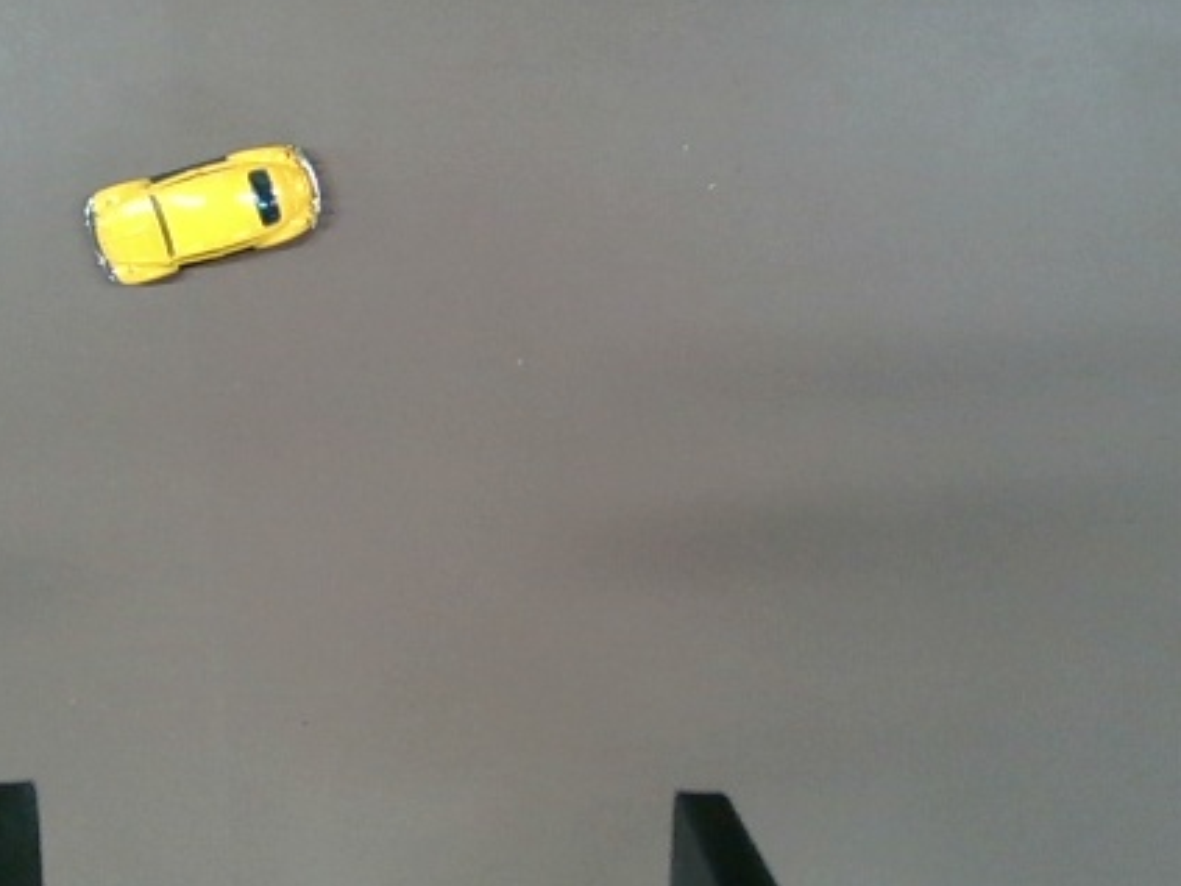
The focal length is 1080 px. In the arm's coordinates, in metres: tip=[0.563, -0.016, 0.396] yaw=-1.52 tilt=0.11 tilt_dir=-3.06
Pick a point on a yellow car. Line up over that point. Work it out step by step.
Yellow car: pixel (240, 201)
Going straight down, the gripper lands at: (404, 368)
Error right in the image ≈ -0.073 m
Error up in the image ≈ 0.085 m
Image right, in the arm's axes = (cos(yaw), sin(yaw)) = (cos(-1.52), sin(-1.52)) = (0.051, -0.999)
Image up, in the arm's axes = (-sin(yaw), cos(yaw)) = (0.999, 0.051)
Move = error right × image right + error up × image up = -0.073 × (0.051, -0.999) + 0.085 × (0.999, 0.051) = (0.081, 0.077) m
Goal = tip + move = (0.563, -0.016) + (0.081, 0.077) = (0.644, 0.061) m
Length of the move = √(0.081² + 0.077²) = 0.112 m
Lined up before the move (within 0.02 m)? 0.112 ≥ 0.02, so no
